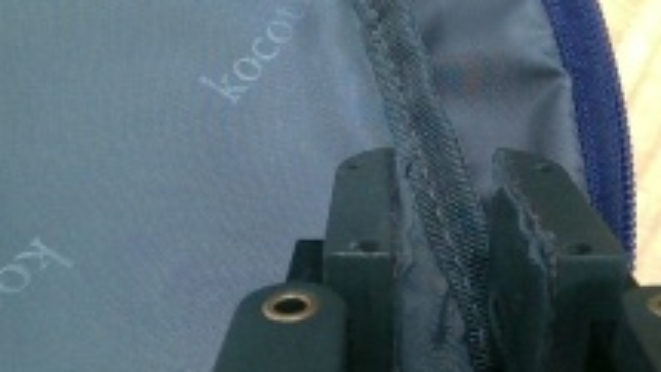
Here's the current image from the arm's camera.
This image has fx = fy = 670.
How far away from the viewer does pixel [465, 232] sit (millimeters)? 108 millimetres
depth of pixel [539, 361]
(Unit: millimeters) 80 millimetres
Pixel [99, 272] — depth (millimeters)? 116 millimetres
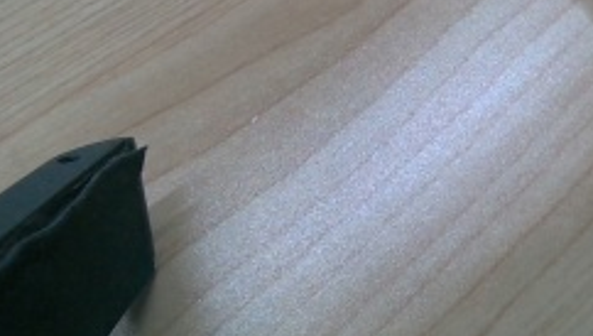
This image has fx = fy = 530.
How far away from the viewer does pixel [434, 104] sit (millimeters)? 106 millimetres
depth of pixel [270, 6]
(Unit: millimeters) 120 millimetres
Pixel [481, 33] — depth (millimeters)? 111 millimetres
